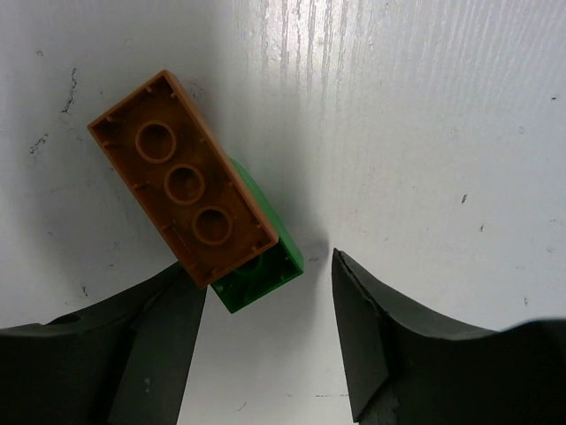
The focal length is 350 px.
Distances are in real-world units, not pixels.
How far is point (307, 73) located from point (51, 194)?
0.105m

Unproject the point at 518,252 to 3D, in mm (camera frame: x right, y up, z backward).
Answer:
(125, -19, -182)

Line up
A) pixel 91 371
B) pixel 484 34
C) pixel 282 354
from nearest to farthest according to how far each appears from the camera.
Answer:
1. pixel 91 371
2. pixel 484 34
3. pixel 282 354

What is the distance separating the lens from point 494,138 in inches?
5.73

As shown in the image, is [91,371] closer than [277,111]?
Yes

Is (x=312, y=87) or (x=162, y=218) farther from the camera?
(x=312, y=87)

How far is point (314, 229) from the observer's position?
0.510ft

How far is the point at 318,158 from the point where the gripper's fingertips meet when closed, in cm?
4.7

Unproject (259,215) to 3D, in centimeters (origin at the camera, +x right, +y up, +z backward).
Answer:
(-0.7, 0.1, -9.9)

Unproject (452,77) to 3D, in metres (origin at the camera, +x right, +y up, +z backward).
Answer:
(0.064, 0.053, -0.130)

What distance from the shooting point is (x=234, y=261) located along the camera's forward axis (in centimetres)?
10.8

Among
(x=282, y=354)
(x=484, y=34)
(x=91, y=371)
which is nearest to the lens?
(x=91, y=371)

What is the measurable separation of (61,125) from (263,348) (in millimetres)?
142

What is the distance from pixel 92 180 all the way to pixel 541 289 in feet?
0.791

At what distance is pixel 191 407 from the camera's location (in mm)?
207

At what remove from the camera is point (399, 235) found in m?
0.164

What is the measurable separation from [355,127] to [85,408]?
119 mm

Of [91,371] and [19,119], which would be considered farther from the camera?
[19,119]

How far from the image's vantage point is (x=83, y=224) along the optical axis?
5.43 inches

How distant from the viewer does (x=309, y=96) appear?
0.126 m

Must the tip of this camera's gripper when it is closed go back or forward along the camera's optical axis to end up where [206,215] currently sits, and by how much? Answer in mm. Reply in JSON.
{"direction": "back", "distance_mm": 46}

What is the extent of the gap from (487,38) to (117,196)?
0.493 feet

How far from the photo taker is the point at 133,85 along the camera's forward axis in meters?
0.115

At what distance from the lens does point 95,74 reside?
0.112 meters

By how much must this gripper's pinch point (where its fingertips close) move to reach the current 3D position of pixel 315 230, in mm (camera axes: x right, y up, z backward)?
(21, 11, -6)

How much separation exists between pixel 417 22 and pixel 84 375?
13.8 centimetres

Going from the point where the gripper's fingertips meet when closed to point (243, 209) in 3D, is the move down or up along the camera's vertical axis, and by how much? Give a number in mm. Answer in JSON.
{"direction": "up", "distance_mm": 19}
